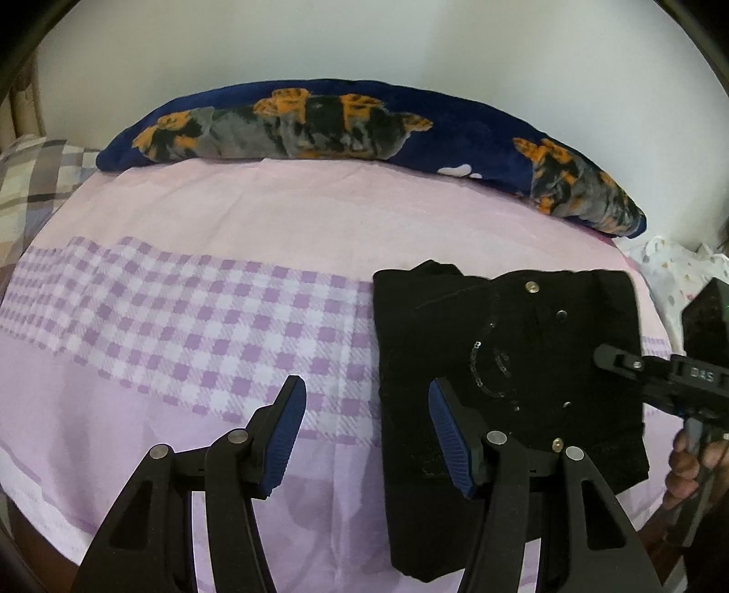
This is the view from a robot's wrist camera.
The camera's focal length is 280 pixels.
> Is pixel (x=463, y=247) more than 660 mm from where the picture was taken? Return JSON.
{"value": false}
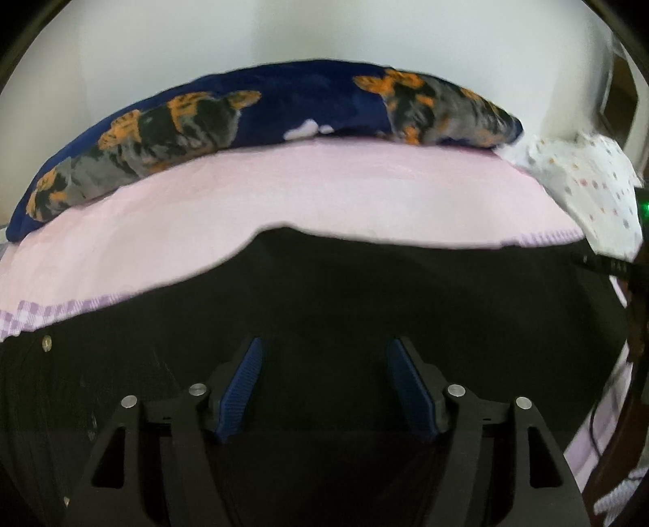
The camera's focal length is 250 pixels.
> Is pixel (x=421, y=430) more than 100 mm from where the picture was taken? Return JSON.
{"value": false}
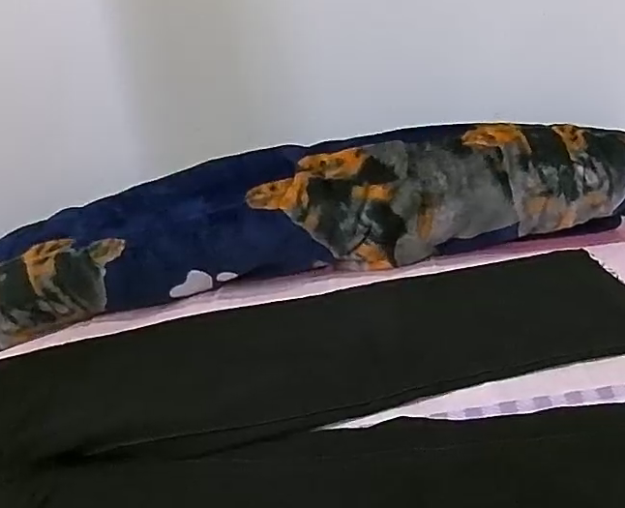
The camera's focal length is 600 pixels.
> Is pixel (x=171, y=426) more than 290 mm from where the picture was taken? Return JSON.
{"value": true}
